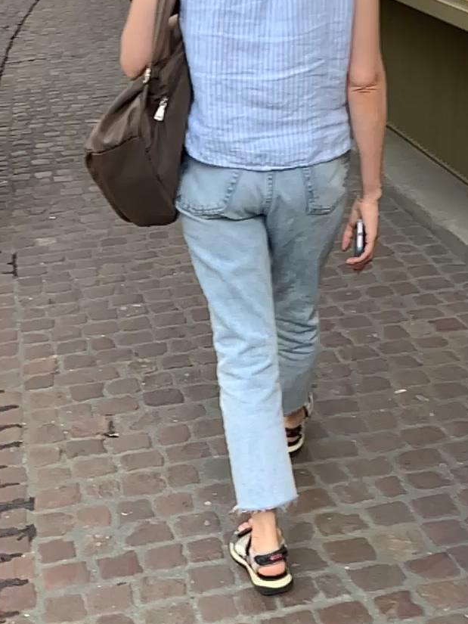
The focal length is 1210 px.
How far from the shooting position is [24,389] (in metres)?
3.48

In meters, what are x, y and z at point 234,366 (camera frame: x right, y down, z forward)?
(0.00, 0.11, 2.43)

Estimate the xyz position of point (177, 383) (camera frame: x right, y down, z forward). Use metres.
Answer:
(-0.16, 0.21, 3.50)

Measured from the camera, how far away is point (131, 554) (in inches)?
105

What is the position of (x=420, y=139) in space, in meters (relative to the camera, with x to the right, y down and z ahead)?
(0.71, -0.65, 4.70)

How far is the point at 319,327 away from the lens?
3.83 m

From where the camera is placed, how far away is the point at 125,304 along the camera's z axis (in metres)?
4.10

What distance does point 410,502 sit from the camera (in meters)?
2.80

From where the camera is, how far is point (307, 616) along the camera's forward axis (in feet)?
7.92

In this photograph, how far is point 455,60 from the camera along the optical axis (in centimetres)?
412

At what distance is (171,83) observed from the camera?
7.50 ft

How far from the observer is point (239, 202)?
2.34 m
